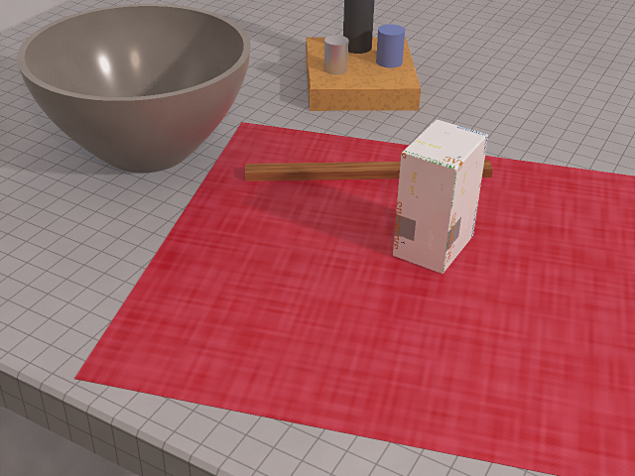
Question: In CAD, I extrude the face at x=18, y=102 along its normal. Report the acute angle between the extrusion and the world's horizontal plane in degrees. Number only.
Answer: 90

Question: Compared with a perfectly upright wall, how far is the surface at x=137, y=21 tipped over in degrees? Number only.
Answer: 13

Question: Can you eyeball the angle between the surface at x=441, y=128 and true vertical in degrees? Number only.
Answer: 90

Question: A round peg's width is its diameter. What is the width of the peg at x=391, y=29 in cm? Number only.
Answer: 1.8

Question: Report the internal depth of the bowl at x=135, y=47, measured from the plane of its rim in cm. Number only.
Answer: 6.1

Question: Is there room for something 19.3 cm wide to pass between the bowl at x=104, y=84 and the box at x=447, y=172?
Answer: No

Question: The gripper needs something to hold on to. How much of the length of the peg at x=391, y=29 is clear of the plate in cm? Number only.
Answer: 2.3

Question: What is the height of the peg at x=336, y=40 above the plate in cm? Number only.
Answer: 2.1

